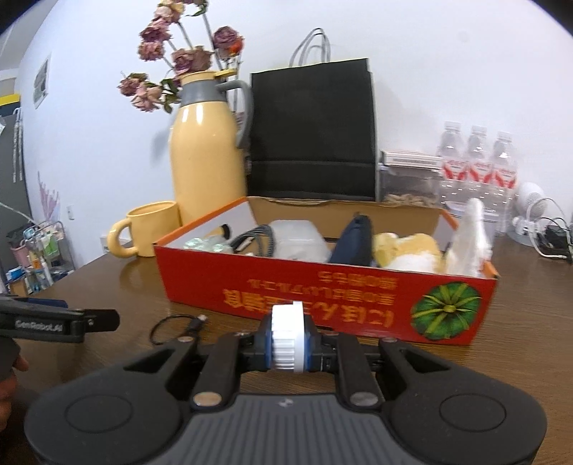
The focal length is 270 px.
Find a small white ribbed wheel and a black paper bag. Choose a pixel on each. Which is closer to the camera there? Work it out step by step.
Small white ribbed wheel: at (287, 337), depth ≈ 10.2 cm
Black paper bag: at (311, 128), depth ≈ 46.5 cm
Compare the depths: 10.2 < 46.5
Answer: small white ribbed wheel
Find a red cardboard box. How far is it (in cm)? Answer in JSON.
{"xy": [322, 289], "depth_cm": 21.1}
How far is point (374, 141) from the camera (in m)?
0.426
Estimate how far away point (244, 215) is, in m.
0.436
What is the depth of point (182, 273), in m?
0.258
